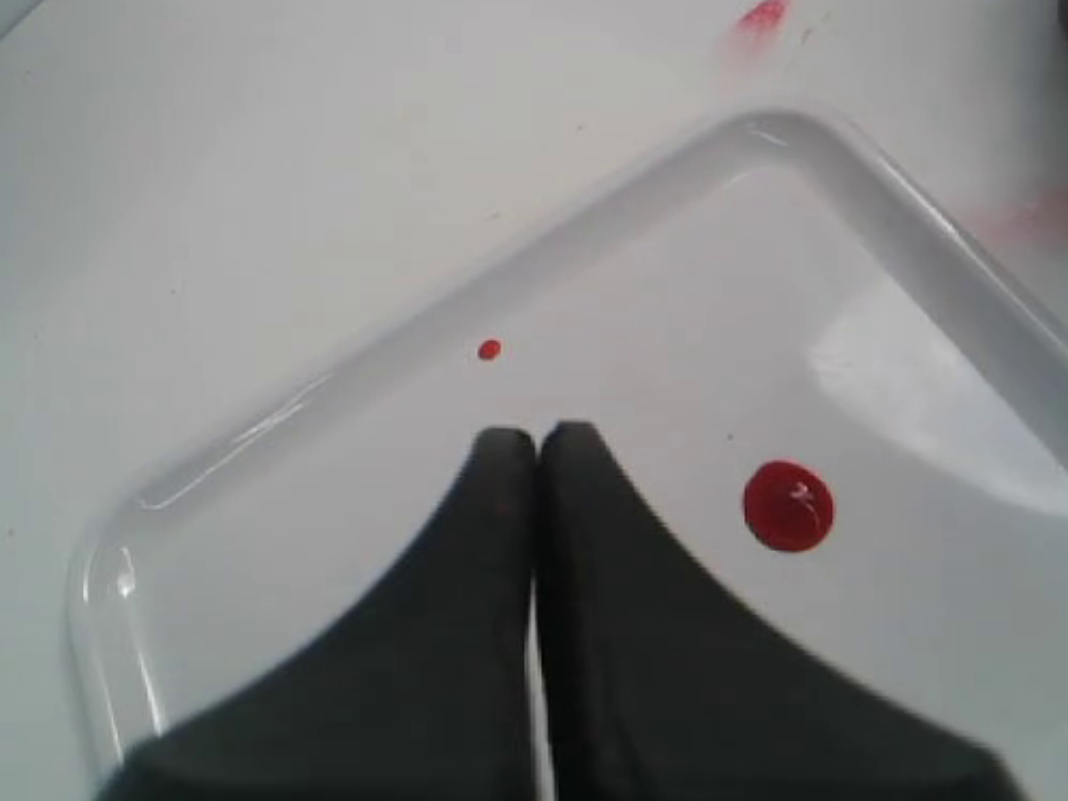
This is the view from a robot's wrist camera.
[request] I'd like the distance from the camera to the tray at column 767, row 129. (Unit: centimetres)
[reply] 31.5
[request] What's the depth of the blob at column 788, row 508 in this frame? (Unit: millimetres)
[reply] 259
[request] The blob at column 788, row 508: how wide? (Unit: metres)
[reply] 0.021
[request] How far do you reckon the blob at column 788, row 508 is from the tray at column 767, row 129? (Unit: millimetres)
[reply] 115
